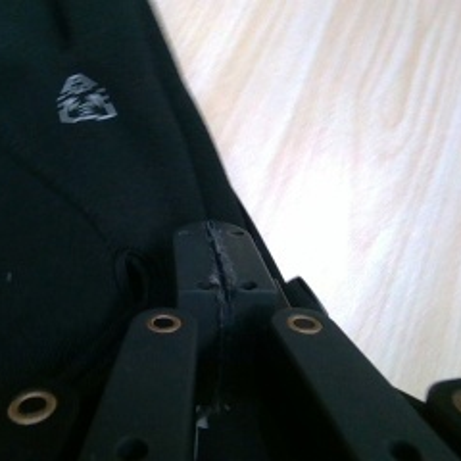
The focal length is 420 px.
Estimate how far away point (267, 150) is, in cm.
14.3
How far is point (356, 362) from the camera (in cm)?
6.1
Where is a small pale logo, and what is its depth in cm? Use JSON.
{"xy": [85, 98], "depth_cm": 11.9}
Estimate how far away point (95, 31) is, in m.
0.13
